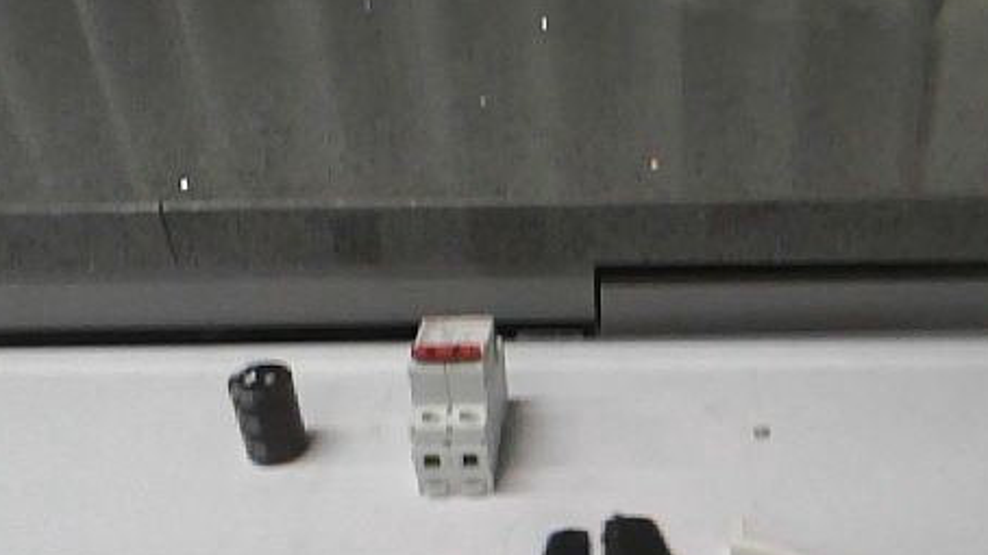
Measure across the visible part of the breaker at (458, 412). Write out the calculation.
Real size ≈ 8.3 cm
Endpoints: (458, 316), (458, 492)
Size in pixels = 492 − 316 = 176 px
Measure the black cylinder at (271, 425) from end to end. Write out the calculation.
Real size ≈ 5.1 cm
Endpoints: (255, 364), (281, 462)
Size in pixels = √((281 − 255)² + (462 − 364)²) = 101 px
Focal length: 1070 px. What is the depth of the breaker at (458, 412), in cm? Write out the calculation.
Depth = focal length × real size / size in pixels = 1070 × 8.3 / 176 = 50.5 cm
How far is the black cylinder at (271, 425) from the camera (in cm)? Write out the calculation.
Depth = focal length × real size / size in pixels = 1070 × 5.1 / 101 = 54.0 cm
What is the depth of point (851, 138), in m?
0.61
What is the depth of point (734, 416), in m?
0.55
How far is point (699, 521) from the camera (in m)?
0.49
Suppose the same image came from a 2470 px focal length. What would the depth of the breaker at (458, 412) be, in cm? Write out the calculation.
Depth = focal length × real size / size in pixels = 2470 × 8.3 / 176 = 116.5 cm
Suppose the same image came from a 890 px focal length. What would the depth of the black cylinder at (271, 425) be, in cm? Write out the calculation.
Depth = focal length × real size / size in pixels = 890 × 5.1 / 101 = 44.9 cm
